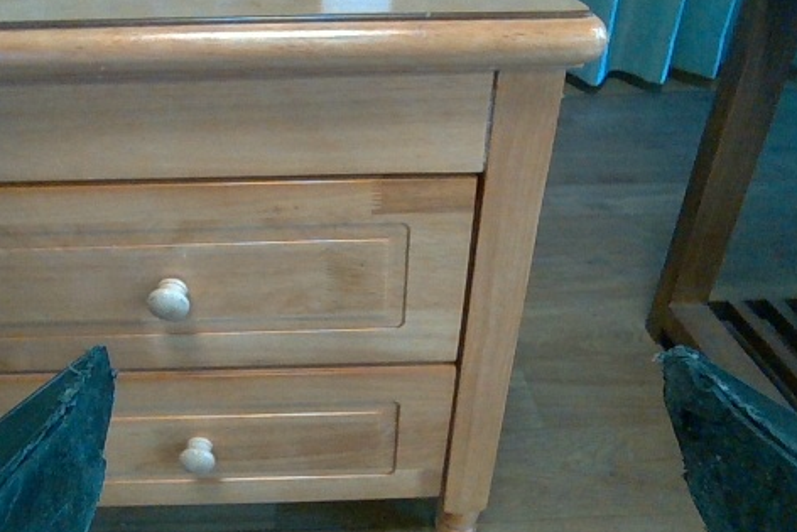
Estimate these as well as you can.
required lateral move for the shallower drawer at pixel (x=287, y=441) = left
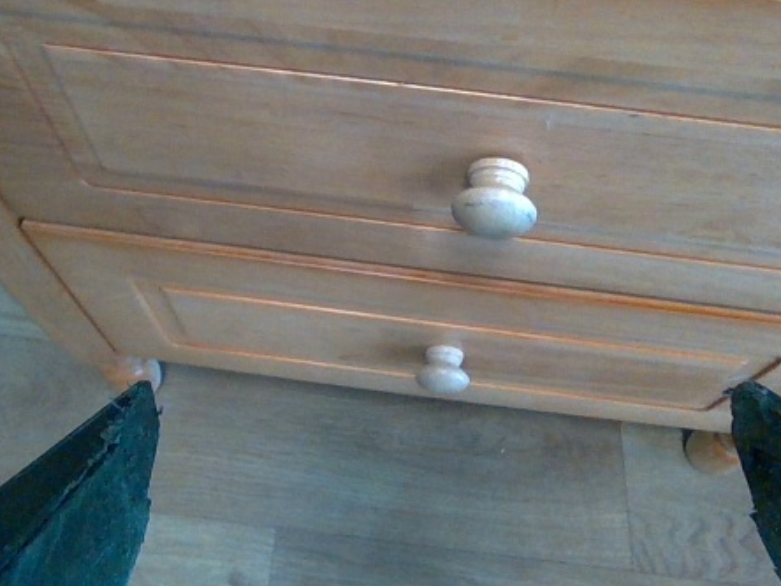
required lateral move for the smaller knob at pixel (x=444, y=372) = right
